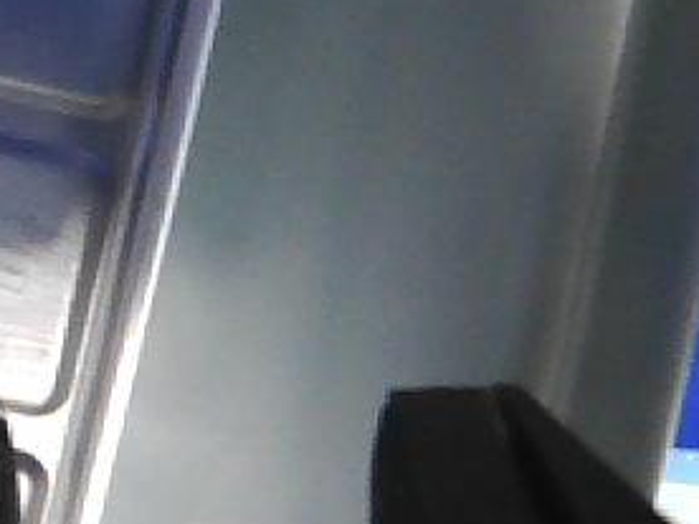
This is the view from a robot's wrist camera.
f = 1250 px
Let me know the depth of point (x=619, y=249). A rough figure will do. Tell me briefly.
Point (x=619, y=249) lies at roughly 17cm from the camera.
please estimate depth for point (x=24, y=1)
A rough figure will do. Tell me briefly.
By my estimate, point (x=24, y=1) is 16cm from the camera.
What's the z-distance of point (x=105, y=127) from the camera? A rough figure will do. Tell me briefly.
The distance between the lens and point (x=105, y=127) is 16cm.
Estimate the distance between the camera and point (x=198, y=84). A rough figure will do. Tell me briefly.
The z-distance from the camera to point (x=198, y=84) is 16cm.
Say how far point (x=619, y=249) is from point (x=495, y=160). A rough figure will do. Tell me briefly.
The 3D distance between point (x=619, y=249) and point (x=495, y=160) comes to 2cm.
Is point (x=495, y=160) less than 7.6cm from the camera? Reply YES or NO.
NO
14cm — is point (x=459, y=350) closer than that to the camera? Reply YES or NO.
NO
